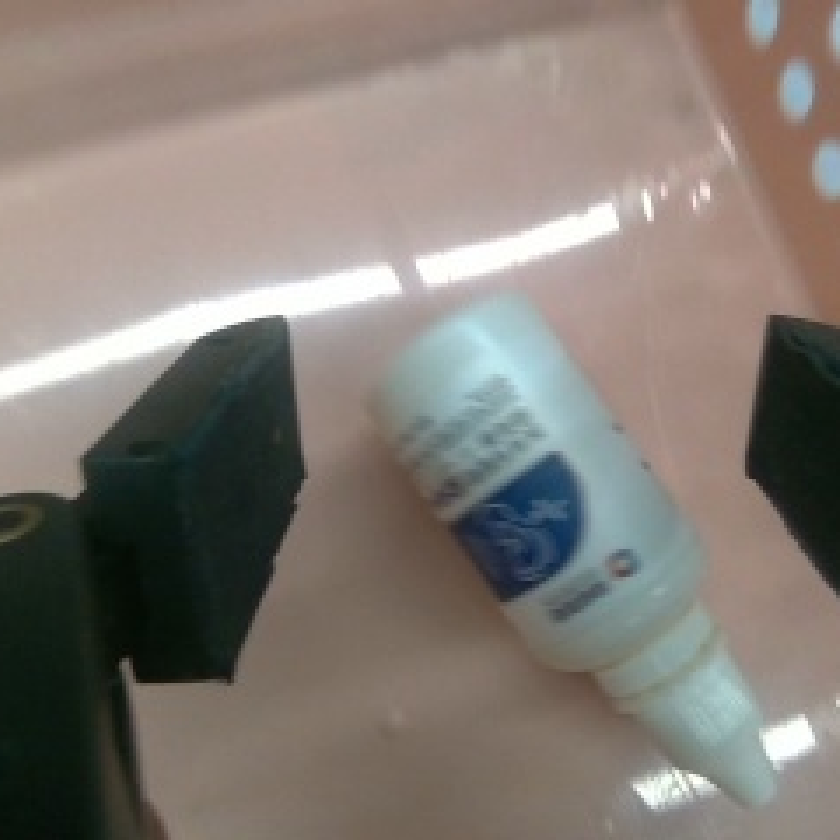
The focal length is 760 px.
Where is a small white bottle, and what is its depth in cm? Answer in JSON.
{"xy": [533, 481], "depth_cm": 10.2}
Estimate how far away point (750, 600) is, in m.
0.13
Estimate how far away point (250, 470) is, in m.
0.09
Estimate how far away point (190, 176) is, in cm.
13.4
